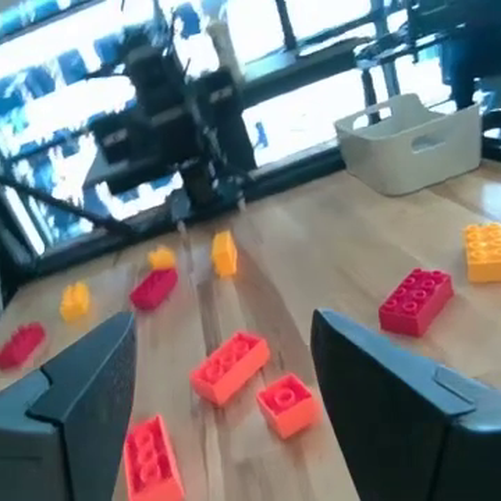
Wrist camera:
> teleop check: sideways distance from claw to the red block near 420,297? No need to be exact.
right 7 in
> Tell me the end-effector-frame translation to the orange block near 241,355. No need to be exact.
right 1 in, down 6 in, forward 9 in
> Still short of the yellow-orange block near 489,252 after the jaws advance 20 in straight ahead? True or false?
false
> Should the TCP slide left or right to align with the yellow-orange block near 489,252?
right
> What forward advance puts the fingertips level with the red block near 420,297? No need to be exact.
9 in
